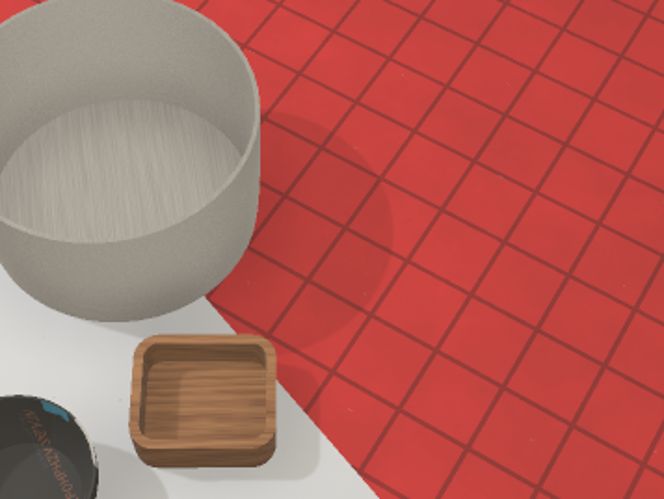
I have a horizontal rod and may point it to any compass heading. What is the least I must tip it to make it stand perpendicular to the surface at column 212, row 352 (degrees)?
Around 2°

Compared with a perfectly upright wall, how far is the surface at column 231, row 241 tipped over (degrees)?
Around 3°

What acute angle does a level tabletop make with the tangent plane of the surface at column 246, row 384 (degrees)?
Around 0°

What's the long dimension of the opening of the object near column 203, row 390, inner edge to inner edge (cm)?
Around 7 cm

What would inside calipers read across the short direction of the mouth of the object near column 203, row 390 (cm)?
Around 6 cm

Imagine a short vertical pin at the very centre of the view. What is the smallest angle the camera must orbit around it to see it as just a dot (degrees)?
Around 32°

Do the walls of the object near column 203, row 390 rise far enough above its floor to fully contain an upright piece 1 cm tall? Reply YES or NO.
YES

